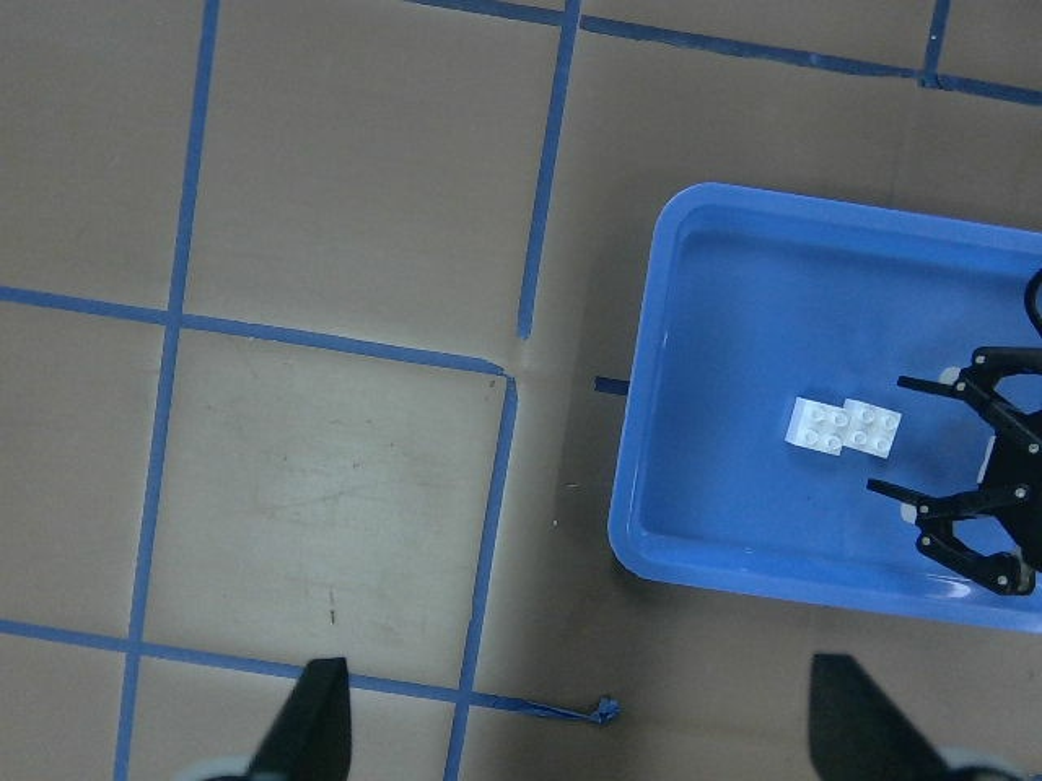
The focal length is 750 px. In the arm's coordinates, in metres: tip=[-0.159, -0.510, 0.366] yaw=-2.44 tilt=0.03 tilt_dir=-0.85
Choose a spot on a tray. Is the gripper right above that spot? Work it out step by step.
Tray: pixel (783, 296)
Where the gripper would land: (544, 434)
Offset right in the picture ~ 0.167 m
Offset up in the picture ~ 0.095 m
Picture right, in the arm's axes = (cos(yaw), sin(yaw)) = (cos(-2.44), sin(-2.44)) = (-0.764, -0.645)
Picture up, in the arm's axes = (-sin(yaw), cos(yaw)) = (0.645, -0.764)
Move = offset right * picture right + offset up * picture up = 0.167 * (-0.764, -0.645) + 0.095 * (0.645, -0.764) = (-0.066, -0.180) m
Target = tip + move = (-0.159, -0.510) + (-0.066, -0.180) = (-0.225, -0.690) m
Distance to move = sqrt((-0.066)**2 + (-0.180)**2) = 0.192 m
Lined up (within 0.02 m)? 0.192 >= 0.02, so no
